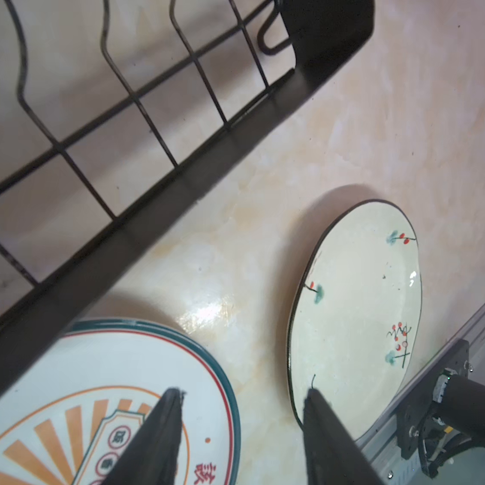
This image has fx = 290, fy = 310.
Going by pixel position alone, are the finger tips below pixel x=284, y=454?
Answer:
No.
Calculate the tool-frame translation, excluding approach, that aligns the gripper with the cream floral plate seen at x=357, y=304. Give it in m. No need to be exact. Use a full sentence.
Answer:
The sideways and vertical offset from the gripper's axis to the cream floral plate seen at x=357, y=304 is 0.11 m to the right and 0.08 m down.
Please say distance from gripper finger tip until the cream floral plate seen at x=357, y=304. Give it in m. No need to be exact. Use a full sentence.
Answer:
The Euclidean distance from the gripper fingertips to the cream floral plate seen at x=357, y=304 is 0.21 m.
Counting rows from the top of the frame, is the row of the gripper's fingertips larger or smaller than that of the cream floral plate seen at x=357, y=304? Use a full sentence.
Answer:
The row number is larger for the gripper's fingertips.
